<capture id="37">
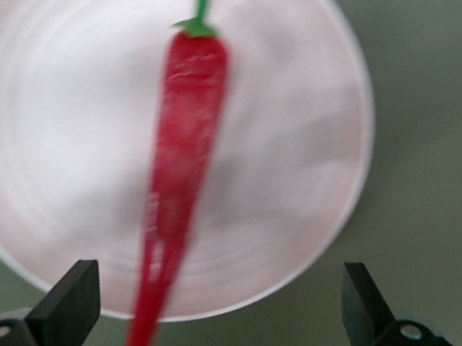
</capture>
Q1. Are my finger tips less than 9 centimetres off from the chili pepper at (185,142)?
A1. Yes

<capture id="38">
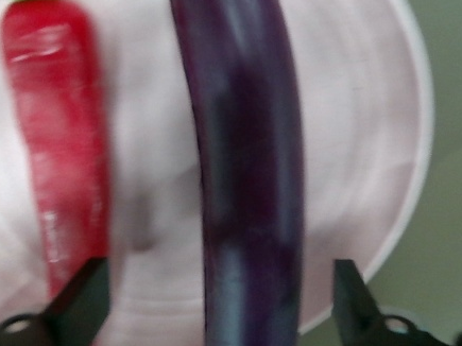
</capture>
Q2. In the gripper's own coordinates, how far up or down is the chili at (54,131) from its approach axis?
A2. A correction of 5.8 centimetres up.

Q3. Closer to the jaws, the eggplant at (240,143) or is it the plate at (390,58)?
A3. The nearer one: the eggplant.

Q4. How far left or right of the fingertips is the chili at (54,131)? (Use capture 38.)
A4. That's 5.9 centimetres to the left.

